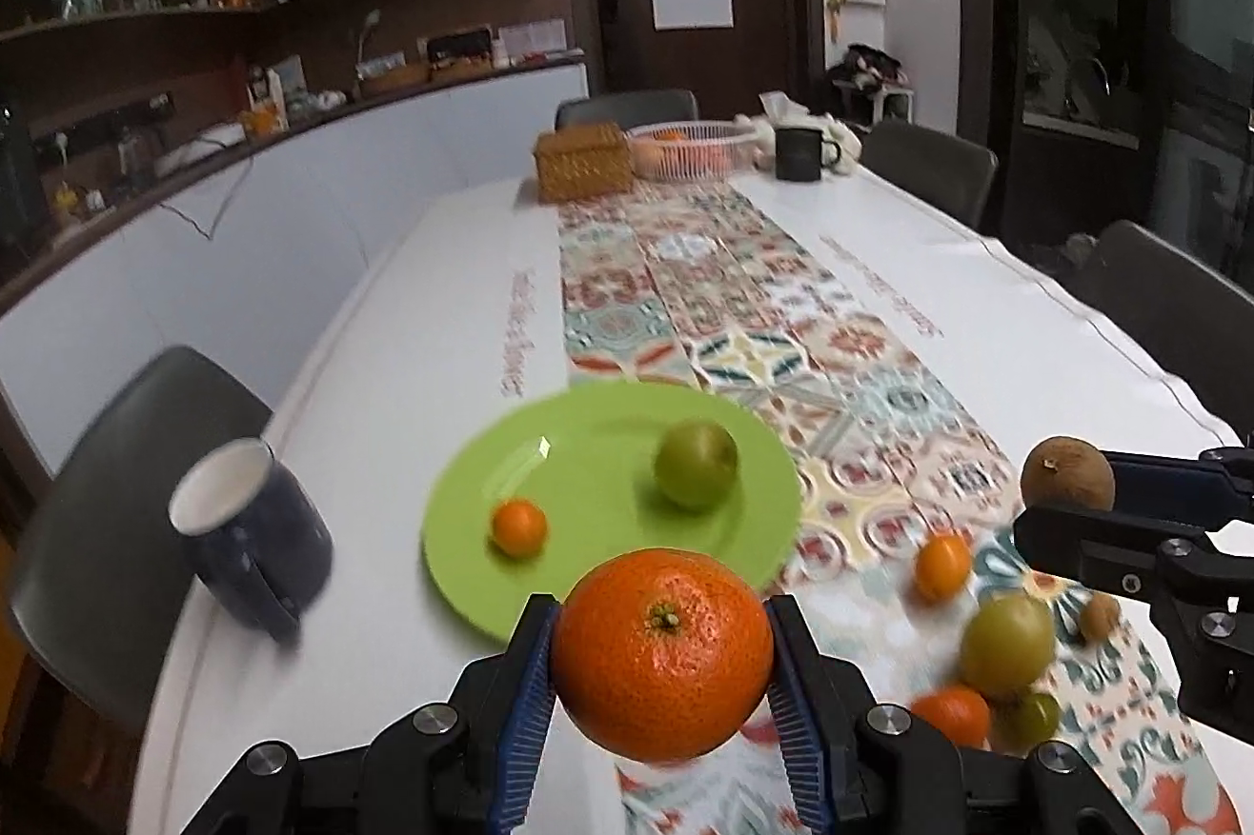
Operator: Suppose a cable pulls the green fruit at 1008,644 and the green apple toward the lens at the same speed. Does the green fruit at 1008,644 arrive first?
Robot: yes
Operator: After a quarter turn to the left, which edge would the green fruit at 1008,644 be closer to, the top or bottom?
Robot: top
Operator: Cropping away the half of the image without the green fruit at 1008,644, which half would be kept, left or right?
Robot: right
Operator: Sorting the black mug at 801,153 and the dark blue mug at 253,539 by pixel row counted from the top, largest first, which ends up first in the list: the dark blue mug at 253,539 or the black mug at 801,153?
Robot: the dark blue mug
Operator: Ranked by vertical place in the image, with rank 1 nearest the top edge, which of the green apple or the green fruit at 1008,644 has the higher-numbered rank?
Robot: the green fruit
Operator: At a constant speed, which of the green apple or the black mug at 801,153 would the camera reach sooner if heading straight for it?
Robot: the green apple
